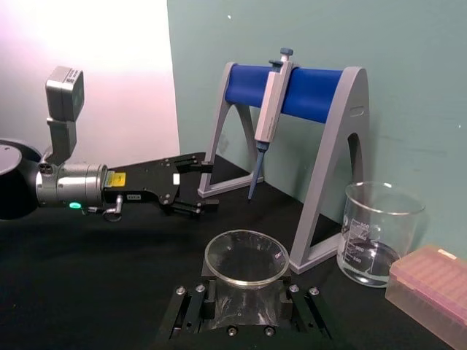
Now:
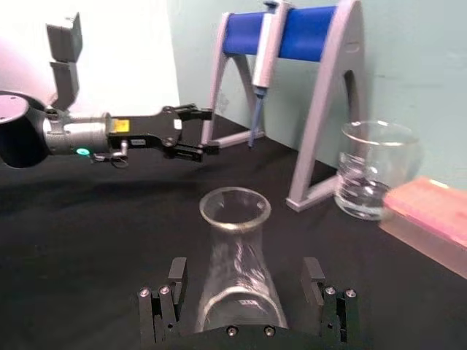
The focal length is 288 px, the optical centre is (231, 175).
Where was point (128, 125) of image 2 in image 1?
[124, 178]
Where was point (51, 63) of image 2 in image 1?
[48, 122]
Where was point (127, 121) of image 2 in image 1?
[124, 174]
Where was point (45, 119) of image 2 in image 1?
[38, 172]
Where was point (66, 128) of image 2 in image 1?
[59, 182]
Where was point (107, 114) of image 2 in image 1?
[104, 167]
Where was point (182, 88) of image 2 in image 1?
[182, 126]
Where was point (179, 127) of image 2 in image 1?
[178, 181]
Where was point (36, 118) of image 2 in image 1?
[28, 170]
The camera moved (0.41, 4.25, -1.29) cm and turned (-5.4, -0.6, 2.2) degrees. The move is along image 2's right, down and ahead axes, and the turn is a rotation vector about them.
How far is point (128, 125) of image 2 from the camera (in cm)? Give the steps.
In image 1: (124, 178)
Lens distortion: small
Without the rotation = (124, 178) rotated by (5.4, 0.6, -2.2) degrees = (127, 155)
Parallax in y = 155 - 125 = 30 px
Pixels from centre = 155 - 175 = -20 px
Depth = (focal length · move down - pixels from centre · move ahead) / parallax = (288 · 4.25 - (-20) · (-1.29)) / 30 = (1224 - 25.8) / 30 = 1198.2 / 30 = 39.9 cm
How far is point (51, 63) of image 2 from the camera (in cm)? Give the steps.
In image 1: (48, 122)
Lens distortion: small
Without the rotation = (48, 122) rotated by (5.4, 0.6, -2.2) degrees = (46, 101)
Parallax in y = 101 - 63 = 38 px
Pixels from centre = 101 - 175 = -74 px
Depth = (focal length · move down - pixels from centre · move ahead) / parallax = (288 · 4.25 - (-74) · (-1.29)) / 38 = (1224 - 95.46) / 38 = 1128.54 / 38 = 29.7 cm
